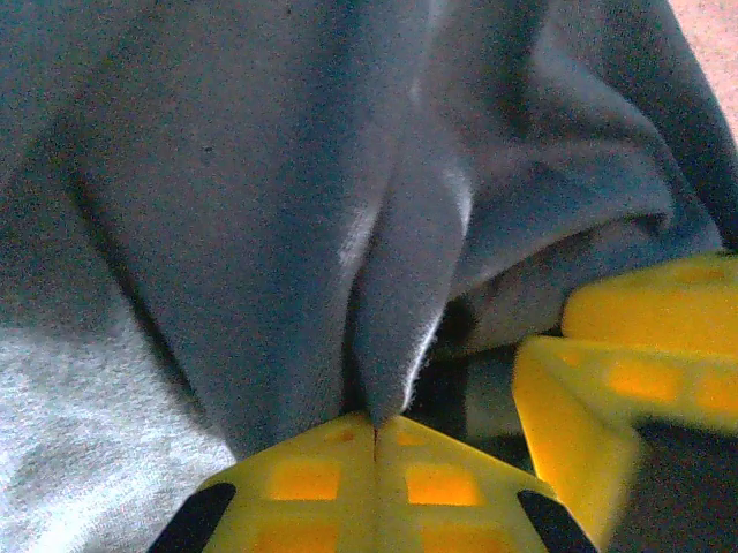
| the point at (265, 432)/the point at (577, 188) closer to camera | the point at (265, 432) |
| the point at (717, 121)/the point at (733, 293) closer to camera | the point at (733, 293) |
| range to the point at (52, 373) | 8.7 centimeters |
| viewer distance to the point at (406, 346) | 8.3 centimeters |
